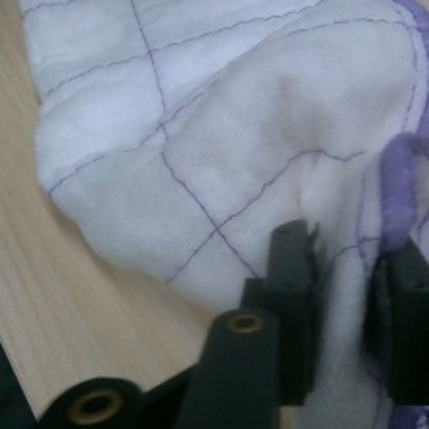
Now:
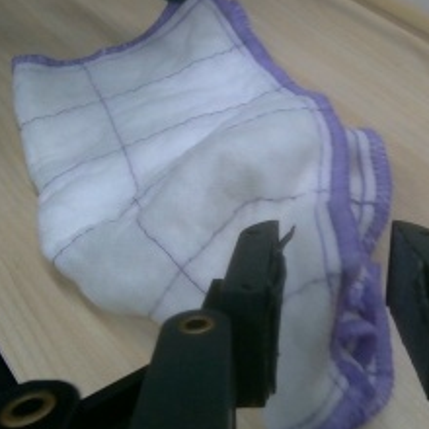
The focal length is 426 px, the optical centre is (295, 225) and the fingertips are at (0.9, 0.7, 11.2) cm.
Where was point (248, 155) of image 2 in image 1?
[317, 81]
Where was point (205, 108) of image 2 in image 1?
[259, 10]
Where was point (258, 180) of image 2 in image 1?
[325, 124]
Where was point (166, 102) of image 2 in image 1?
out of view
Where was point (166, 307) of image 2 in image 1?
[193, 275]
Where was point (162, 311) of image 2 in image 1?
[187, 280]
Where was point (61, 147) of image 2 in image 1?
[71, 45]
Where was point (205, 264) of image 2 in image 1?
[250, 225]
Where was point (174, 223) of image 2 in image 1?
[213, 164]
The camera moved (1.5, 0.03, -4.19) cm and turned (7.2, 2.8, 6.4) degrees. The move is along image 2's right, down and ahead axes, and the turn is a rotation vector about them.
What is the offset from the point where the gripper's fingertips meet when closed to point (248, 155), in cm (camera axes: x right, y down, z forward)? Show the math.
In image 1: (317, 81)
Lens distortion: small
Corrected for the turn = (317, 81) rotated by (-7.2, -2.8, -6.4) degrees = (283, 138)
Parallax in x = 283 - 248 = 35 px
Pixels from centre = 283 - 295 = -12 px
Depth = (focal length × move right - pixels from centre × move ahead) / parallax = (426 × 1.5 - (-12) × (-4.19)) / 35 = (639 - 50.28) / 35 = 588.72 / 35 = 16.8 cm
Right of the camera = (x - centre x) × depth / focal length = (248 - 295) × 16.8 / 426 = -1.9 cm
Down from the camera = (y - centre y) × depth / focal length = (155 - 225) × 16.8 / 426 = -2.8 cm
From the fingertips = (right, down, depth) - fingertips = (-1.9, -2.8, 16.8) - (0.9, 0.7, 11.2) = (-2.8, -3.5, 5.6) cm
Is that point where the fingertips would close? no
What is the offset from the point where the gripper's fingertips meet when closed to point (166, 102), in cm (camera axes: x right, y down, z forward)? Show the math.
In image 1: out of view, so can't triangulate
Depth by eye ≈ 22.6 cm
Right of the camera = (x - centre x) × depth / focal length = (166 - 295) × 22.6 / 426 = -6.8 cm
Down from the camera = (y - centre y) × depth / focal length = (102 - 225) × 22.6 / 426 = -6.5 cm
From the fingertips = (right, down, depth) - fingertips = (-6.8, -6.5, 22.6) - (0.9, 0.7, 11.2) = (-7.7, -7.2, 11.4) cm
Is that point where the fingertips would close? no
